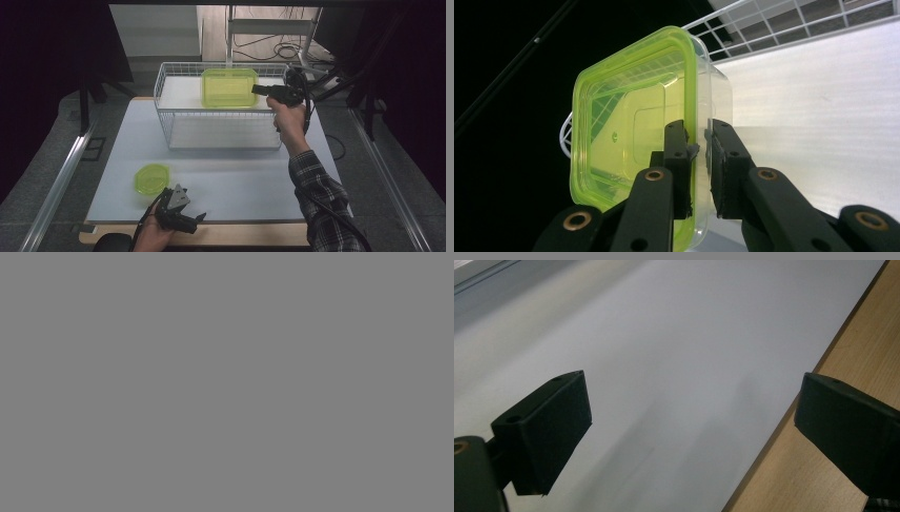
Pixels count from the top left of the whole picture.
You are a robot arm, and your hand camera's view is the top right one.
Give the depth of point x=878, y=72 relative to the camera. Around 0.130 m.
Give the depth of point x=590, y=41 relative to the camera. Around 1.176 m.
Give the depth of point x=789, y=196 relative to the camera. Around 0.061 m.
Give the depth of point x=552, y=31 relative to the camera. Around 1.062 m.
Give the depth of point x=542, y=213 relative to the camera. Around 1.067 m.
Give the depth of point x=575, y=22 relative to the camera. Around 1.122 m.
